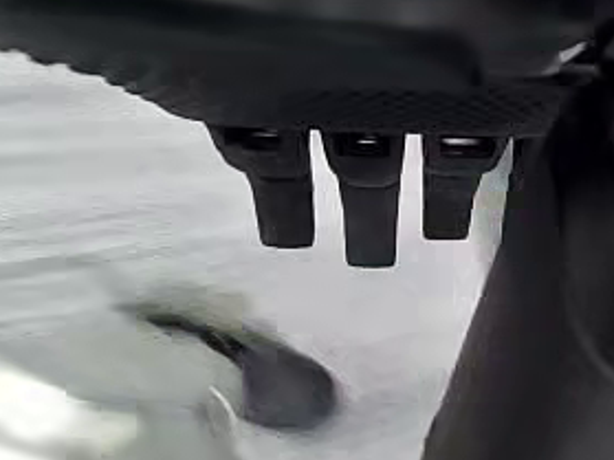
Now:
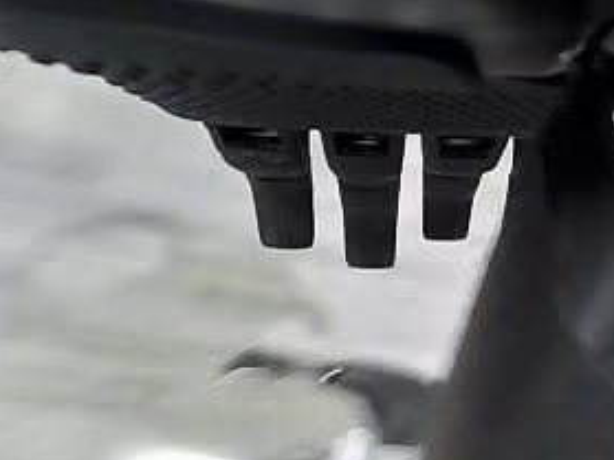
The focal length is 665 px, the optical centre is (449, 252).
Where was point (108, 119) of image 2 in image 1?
out of view
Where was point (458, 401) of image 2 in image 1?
on the gripper
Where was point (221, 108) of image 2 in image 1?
on the gripper
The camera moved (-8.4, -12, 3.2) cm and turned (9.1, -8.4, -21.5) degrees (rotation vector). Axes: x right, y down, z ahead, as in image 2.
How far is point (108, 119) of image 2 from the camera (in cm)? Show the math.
Same point in image 1: out of view, so can't triangulate
Depth by eye ≈ 56.6 cm
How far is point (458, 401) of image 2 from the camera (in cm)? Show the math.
Same point in image 1: it moves with the camera, so can't triangulate
Depth by eye ≈ 10.4 cm
